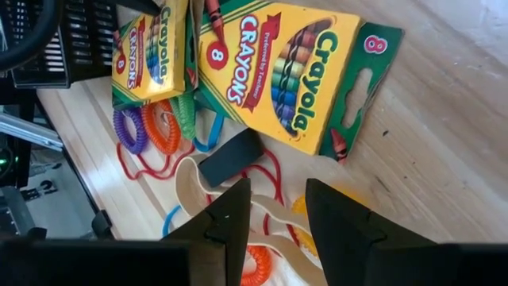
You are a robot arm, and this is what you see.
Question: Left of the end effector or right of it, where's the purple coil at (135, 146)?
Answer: Left.

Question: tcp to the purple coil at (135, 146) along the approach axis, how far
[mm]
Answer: 141 mm.

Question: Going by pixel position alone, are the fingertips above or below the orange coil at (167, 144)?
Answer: Below.

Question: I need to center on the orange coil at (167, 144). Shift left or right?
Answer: Left.

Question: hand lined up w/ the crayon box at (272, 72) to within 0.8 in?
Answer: No.

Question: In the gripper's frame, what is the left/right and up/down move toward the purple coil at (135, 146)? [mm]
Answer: Left 128 mm / down 36 mm.

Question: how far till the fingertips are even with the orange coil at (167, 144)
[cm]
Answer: 10.9 cm.

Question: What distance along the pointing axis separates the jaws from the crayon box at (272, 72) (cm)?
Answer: 4.9 cm.

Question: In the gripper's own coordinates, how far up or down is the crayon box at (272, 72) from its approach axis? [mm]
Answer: Up 43 mm.

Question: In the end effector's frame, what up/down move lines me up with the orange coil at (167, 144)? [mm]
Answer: Down 22 mm.

